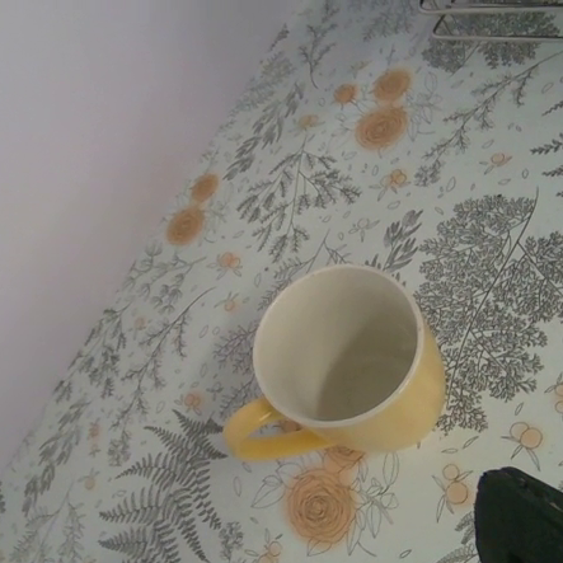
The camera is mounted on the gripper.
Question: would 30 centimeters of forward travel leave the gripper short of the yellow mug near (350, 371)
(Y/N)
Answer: N

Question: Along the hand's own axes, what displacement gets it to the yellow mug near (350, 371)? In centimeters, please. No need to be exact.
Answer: 8 centimeters right; 10 centimeters down; 21 centimeters forward

